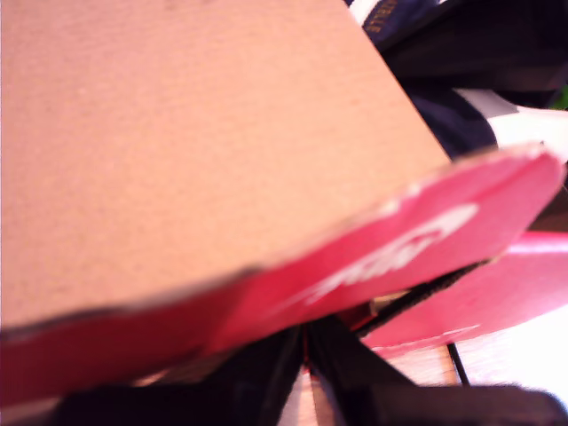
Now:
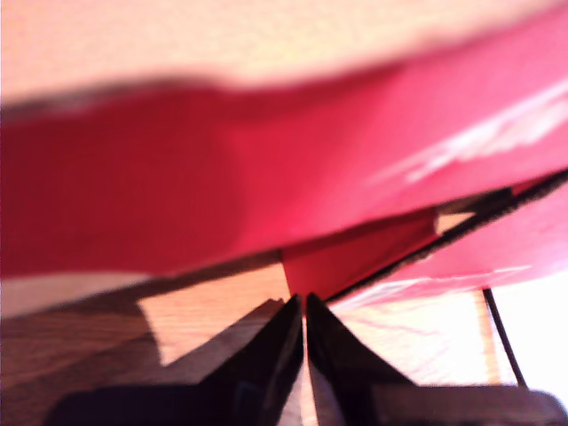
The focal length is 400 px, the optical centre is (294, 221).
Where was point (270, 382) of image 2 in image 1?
on the gripper
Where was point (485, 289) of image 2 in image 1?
[449, 344]
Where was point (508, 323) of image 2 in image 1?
[473, 377]
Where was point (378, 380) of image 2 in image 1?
on the gripper
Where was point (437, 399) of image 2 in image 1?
on the gripper
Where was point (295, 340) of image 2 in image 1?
on the gripper
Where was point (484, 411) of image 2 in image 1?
on the gripper
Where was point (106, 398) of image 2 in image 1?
on the gripper
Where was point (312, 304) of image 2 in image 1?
on the gripper
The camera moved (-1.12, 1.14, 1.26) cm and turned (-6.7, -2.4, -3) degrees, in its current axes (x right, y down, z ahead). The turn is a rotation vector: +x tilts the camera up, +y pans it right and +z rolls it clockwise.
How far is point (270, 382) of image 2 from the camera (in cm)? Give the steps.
Same point in image 1: it moves with the camera, so can't triangulate
Depth ≈ 8.0 cm
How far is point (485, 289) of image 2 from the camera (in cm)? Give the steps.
Same point in image 1: (449, 344)
Lens distortion: small
Without the rotation = (449, 344) rotated by (6.7, 2.4, 3) degrees = (458, 304)
Shift in x = 458 - 485 = -27 px
Pixels from centre = 458 - 294 = 164 px
Depth = (focal length × move right - pixels from centre × move ahead) / shift = (400 × (-1.12) - 164 × 1.26) / (-27) = (-448 - 206.64) / (-27) = -654.64 / (-27) = 24.2 cm
